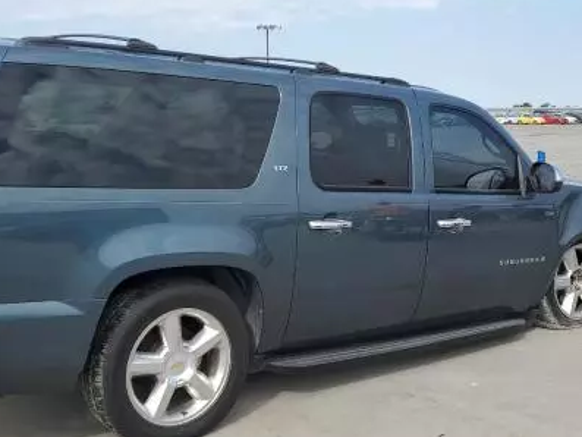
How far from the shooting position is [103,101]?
3.70m

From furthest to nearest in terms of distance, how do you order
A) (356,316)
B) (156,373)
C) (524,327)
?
(524,327), (356,316), (156,373)

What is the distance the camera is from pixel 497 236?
536 centimetres

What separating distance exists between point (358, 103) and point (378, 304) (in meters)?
1.15

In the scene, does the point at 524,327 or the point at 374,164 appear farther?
the point at 524,327

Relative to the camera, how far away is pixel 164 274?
390 centimetres

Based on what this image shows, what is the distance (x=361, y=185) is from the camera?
4.60m

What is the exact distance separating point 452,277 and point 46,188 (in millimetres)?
2648

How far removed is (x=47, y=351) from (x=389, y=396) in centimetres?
206

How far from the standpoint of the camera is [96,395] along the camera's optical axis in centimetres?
373

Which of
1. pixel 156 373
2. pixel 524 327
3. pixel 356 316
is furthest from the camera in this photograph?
pixel 524 327

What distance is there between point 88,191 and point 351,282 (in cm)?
162

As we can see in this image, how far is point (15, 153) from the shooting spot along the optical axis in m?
3.41

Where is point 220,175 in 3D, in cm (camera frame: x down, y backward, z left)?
(-21, -403, 35)

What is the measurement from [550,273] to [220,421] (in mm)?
2837

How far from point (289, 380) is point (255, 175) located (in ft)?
4.85

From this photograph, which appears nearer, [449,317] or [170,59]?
[170,59]

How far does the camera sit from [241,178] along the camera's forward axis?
410 cm

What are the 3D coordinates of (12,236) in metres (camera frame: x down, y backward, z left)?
(0.08, -3.36, 1.15)

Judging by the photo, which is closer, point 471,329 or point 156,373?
point 156,373

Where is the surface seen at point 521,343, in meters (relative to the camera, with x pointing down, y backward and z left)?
(0.88, -5.85, -1.62)

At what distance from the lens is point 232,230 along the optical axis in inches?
157

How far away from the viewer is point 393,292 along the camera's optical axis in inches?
188
